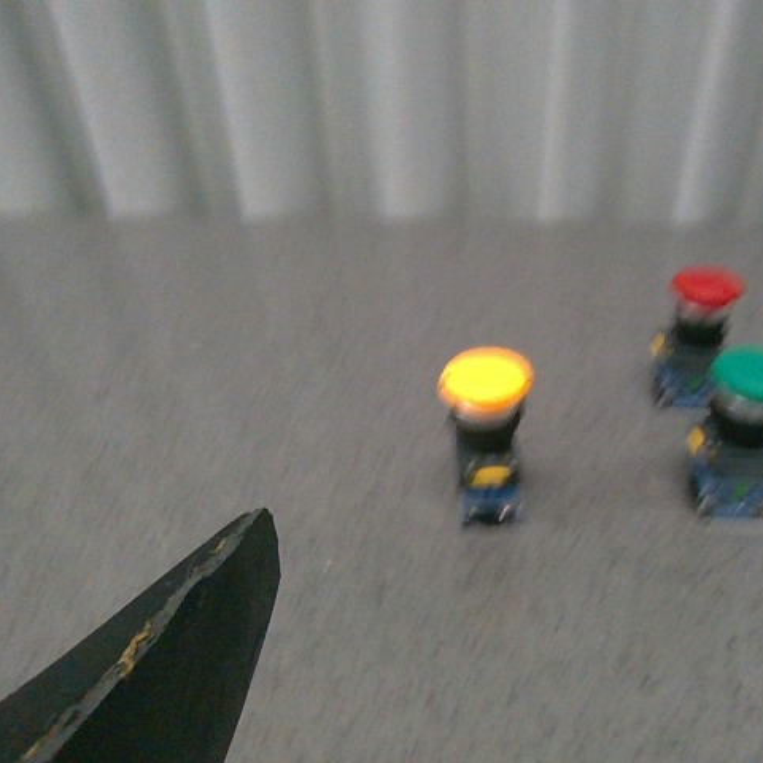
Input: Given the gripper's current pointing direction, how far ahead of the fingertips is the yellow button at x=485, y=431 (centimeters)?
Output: 14.5
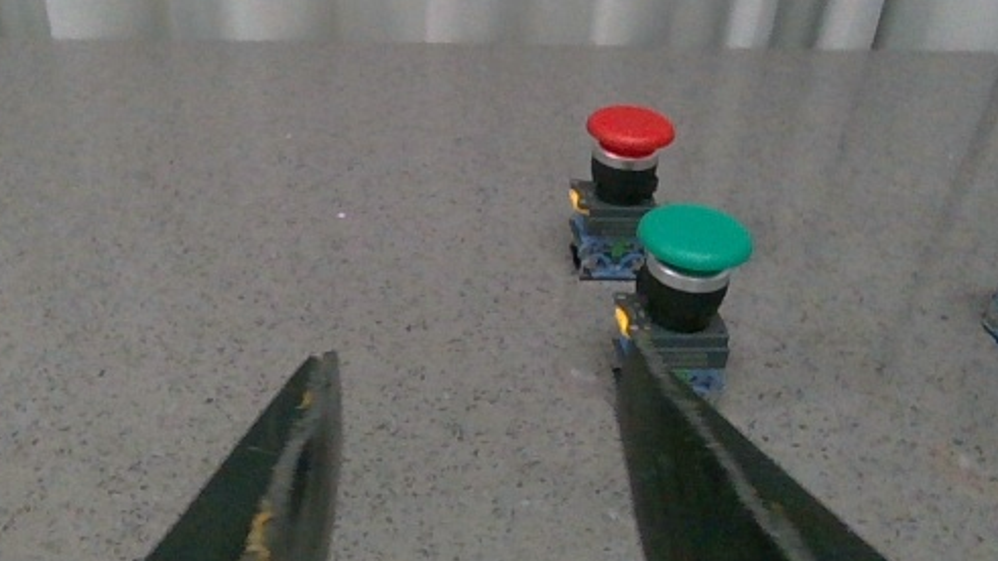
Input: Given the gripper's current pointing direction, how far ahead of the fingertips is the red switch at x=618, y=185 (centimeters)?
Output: 23.6
